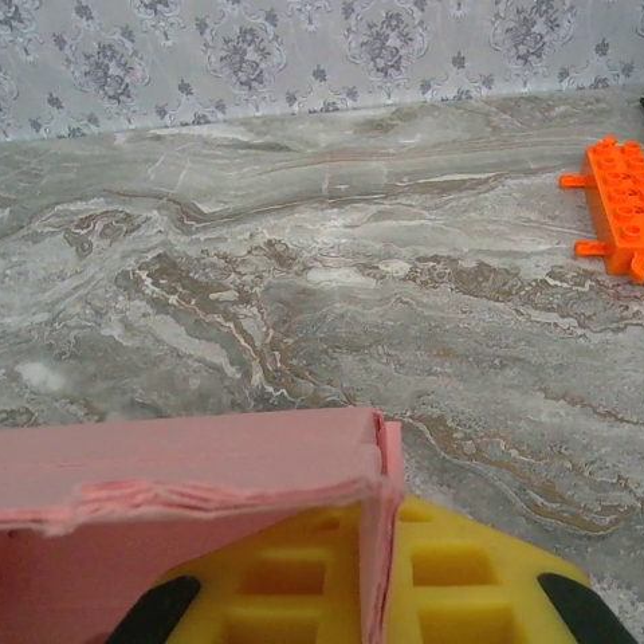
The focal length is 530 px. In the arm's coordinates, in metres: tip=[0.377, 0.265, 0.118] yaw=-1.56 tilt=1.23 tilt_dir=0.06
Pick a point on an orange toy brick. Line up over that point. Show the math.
Orange toy brick: pixel (625, 212)
Going straight down, the gripper lands: below the image
Gap right in the image ≈ 0.127 m
Gap up in the image ≈ 0.188 m
Image right, in the arm's axes = (cos(yaw), sin(yaw)) = (cos(-1.56), sin(-1.56)) = (0.011, -1.000)
Image up, in the arm's axes = (-sin(yaw), cos(yaw)) = (1.000, 0.011)
Move = gap right × image right + gap up × image up = 0.127 × (0.011, -1.000) + 0.188 × (1.000, 0.011) = (0.189, -0.125) m
New position = tip + move = (0.377, 0.265) + (0.189, -0.125) = (0.566, 0.140) m
Distance to move = √(0.189² + (-0.125)²) = 0.227 m
Lined up to begin with (within 0.02 m)? 0.227 ≥ 0.02, so no
